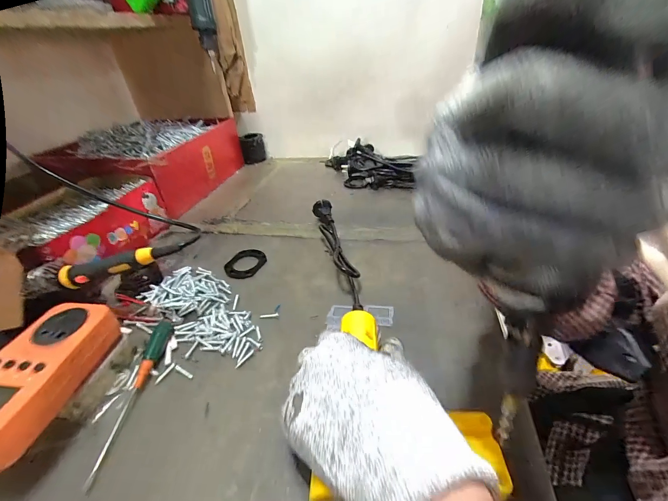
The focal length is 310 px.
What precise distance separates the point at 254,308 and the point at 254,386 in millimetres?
101

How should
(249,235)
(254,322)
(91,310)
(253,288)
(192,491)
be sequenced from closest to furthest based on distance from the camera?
(192,491) → (91,310) → (254,322) → (253,288) → (249,235)

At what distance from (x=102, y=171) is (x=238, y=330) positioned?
0.425 m

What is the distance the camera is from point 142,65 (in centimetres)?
64.4

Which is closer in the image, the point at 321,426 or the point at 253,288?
the point at 321,426

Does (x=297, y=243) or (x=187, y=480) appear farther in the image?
(x=297, y=243)

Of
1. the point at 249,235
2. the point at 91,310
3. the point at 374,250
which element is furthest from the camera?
the point at 249,235

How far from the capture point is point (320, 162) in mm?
759

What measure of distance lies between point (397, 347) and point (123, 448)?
23.2 cm

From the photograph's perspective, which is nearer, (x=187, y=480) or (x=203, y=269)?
(x=187, y=480)

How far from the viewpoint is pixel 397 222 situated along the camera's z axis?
0.506m

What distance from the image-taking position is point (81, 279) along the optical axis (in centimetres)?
32.6

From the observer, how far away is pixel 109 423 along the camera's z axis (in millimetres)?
267

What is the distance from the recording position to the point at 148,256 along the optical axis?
311 millimetres

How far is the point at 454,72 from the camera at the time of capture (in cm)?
92.5

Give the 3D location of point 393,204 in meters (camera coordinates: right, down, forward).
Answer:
(0.106, -0.081, 0.558)

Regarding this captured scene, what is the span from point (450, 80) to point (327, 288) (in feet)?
2.771

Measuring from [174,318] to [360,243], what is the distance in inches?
10.30

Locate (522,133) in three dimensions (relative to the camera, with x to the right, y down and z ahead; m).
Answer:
(0.058, -0.036, 0.096)

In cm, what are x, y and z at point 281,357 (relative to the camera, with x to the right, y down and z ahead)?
(-5.1, 10.5, 30.9)

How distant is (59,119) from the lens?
2.372 feet

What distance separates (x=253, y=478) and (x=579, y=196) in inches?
10.23

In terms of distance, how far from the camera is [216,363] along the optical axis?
0.311 meters
